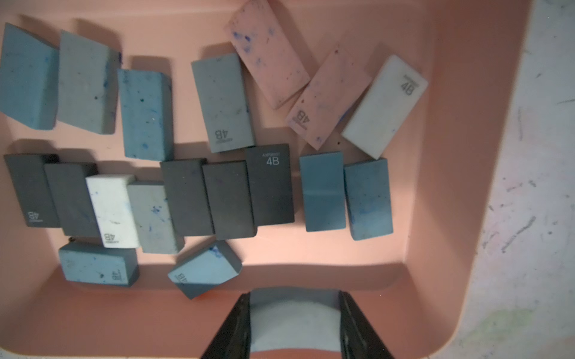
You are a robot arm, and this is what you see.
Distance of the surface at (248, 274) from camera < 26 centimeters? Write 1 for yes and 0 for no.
1
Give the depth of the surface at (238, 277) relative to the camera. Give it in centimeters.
15
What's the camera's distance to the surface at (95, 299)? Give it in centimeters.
15
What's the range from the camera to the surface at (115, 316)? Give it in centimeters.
14
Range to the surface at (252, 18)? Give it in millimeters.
100
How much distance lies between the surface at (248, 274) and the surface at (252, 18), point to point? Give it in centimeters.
15
